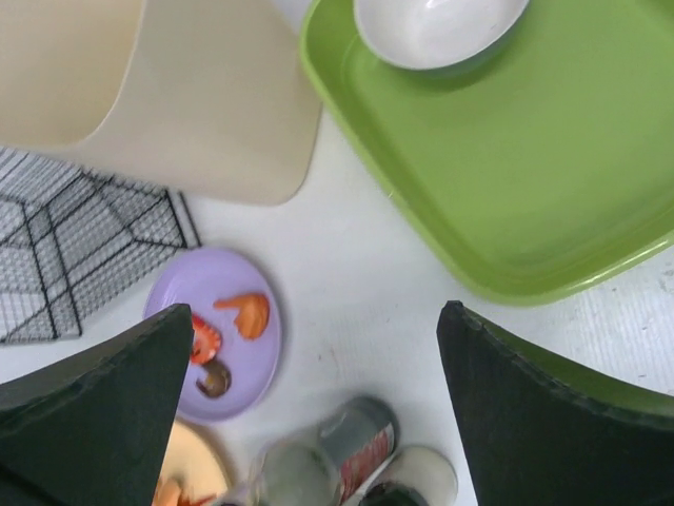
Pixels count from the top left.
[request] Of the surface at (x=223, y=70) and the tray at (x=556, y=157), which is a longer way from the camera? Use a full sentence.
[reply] Of the surface at (x=223, y=70) and the tray at (x=556, y=157), the one farther from the camera is the tray at (x=556, y=157).
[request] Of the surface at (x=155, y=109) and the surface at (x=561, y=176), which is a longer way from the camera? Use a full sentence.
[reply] Of the surface at (x=155, y=109) and the surface at (x=561, y=176), the one farther from the camera is the surface at (x=561, y=176).
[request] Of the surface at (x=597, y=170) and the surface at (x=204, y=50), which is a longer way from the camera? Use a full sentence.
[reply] Of the surface at (x=597, y=170) and the surface at (x=204, y=50), the one farther from the camera is the surface at (x=597, y=170).
